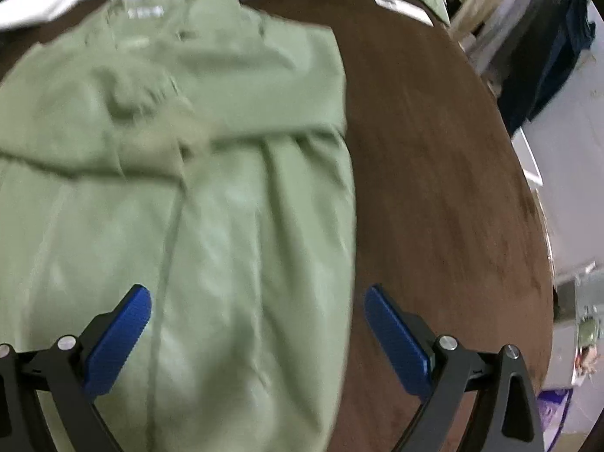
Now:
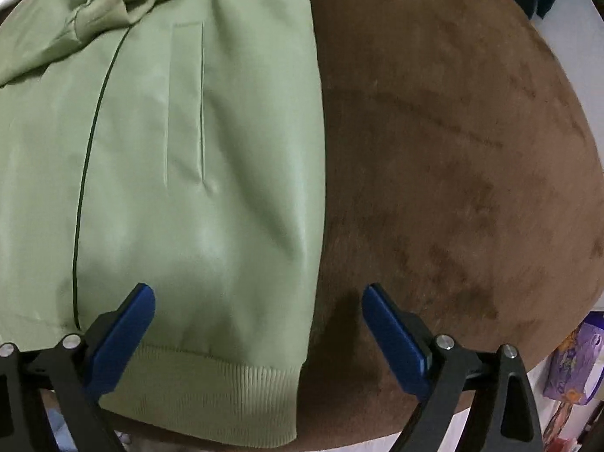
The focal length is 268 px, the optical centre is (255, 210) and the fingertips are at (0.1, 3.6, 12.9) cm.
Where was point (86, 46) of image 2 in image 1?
[129, 182]
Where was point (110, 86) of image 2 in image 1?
[174, 271]
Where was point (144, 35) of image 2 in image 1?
[202, 208]
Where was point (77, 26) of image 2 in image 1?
[124, 159]
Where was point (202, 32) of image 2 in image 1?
[260, 228]
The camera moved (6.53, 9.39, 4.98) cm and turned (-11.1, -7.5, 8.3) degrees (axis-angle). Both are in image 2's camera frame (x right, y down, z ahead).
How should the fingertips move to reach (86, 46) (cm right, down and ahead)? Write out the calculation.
Match in image 1: (129, 182)
Lens distortion: too large to triangulate
Depth ≈ 16.8 cm
Right of the camera ≈ -15.1 cm
Down from the camera ≈ -14.6 cm
Offset = (right, down, depth) - fingertips = (-15.1, -14.6, 16.8) - (0.1, 3.6, 12.9) = (-15.2, -18.2, 3.9) cm
Between the fingers? no
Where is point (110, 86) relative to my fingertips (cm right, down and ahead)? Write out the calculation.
Match in image 1: (174, 271)
Lens distortion: too large to triangulate
Depth ≈ 14.7 cm
Right of the camera ≈ -9.8 cm
Down from the camera ≈ -8.4 cm
Offset = (right, down, depth) - fingertips = (-9.8, -8.4, 14.7) - (0.1, 3.6, 12.9) = (-9.9, -12.0, 1.8) cm
Between the fingers? no
